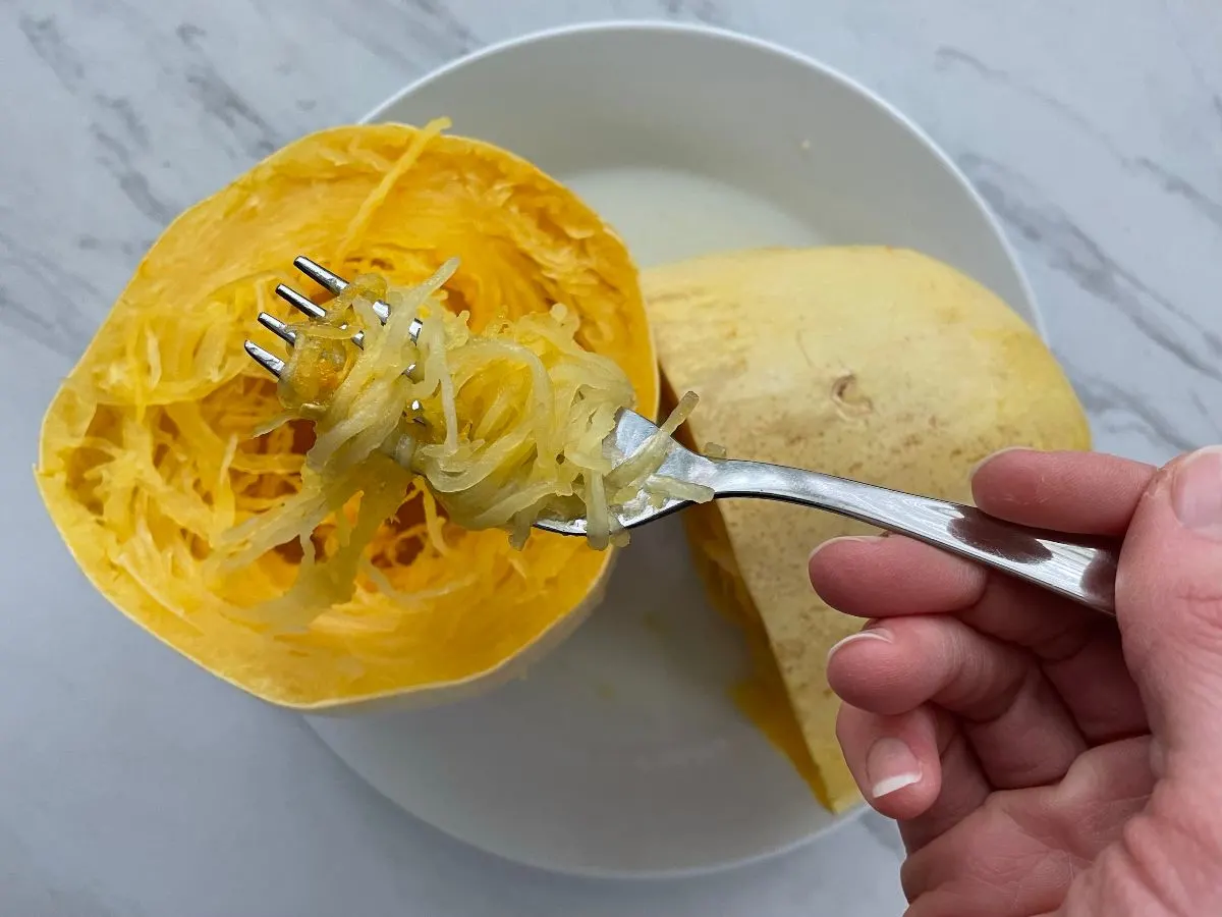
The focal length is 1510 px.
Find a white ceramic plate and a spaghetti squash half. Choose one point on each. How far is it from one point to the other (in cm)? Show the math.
White ceramic plate: pixel (653, 635), depth ≈ 41.8 cm
Spaghetti squash half: pixel (208, 411), depth ≈ 34.8 cm
Difference across the image ≈ 12.0 cm
Depth difference = 41.8 - 34.8 = 7.0 cm
Distance = √(difference across the image² + depth difference²) = √(12.0² + 7.0²) = 13.9 cm
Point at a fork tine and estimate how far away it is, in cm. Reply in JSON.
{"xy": [334, 282], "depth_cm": 30.5}
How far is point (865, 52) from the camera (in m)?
0.441
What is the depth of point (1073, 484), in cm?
32.2
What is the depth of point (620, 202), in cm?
42.1
